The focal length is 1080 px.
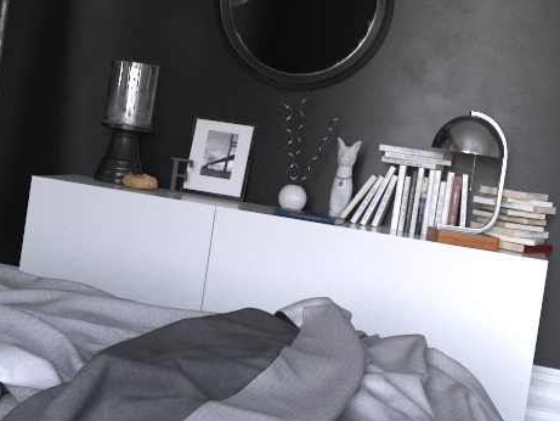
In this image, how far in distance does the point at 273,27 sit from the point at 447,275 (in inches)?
63.3

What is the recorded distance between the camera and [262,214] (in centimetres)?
490

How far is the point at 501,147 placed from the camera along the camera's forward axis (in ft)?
15.5

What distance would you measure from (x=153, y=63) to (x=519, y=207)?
2030 millimetres

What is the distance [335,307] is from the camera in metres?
3.20

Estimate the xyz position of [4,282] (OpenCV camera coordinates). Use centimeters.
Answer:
(-85, 22, 329)

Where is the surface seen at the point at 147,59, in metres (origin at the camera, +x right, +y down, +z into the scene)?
(-0.70, -0.80, 5.66)

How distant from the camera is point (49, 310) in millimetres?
2841

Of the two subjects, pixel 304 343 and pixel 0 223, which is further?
pixel 0 223

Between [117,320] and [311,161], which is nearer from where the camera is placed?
[117,320]

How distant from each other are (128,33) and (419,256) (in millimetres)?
2030

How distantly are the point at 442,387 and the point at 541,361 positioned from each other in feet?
8.22

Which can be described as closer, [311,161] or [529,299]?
[529,299]

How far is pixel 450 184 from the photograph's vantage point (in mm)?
5063

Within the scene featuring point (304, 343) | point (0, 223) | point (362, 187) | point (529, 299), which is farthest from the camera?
point (0, 223)

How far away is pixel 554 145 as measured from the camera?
5.28 metres

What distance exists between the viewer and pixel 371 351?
315cm

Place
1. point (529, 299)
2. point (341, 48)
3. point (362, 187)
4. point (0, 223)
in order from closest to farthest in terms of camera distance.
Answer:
1. point (529, 299)
2. point (362, 187)
3. point (341, 48)
4. point (0, 223)

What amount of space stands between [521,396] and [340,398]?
2.50 meters

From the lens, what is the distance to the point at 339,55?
543cm

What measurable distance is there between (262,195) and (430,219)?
3.09 ft

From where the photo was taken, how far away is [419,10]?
537cm

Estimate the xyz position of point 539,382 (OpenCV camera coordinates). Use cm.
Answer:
(124, 82, 532)
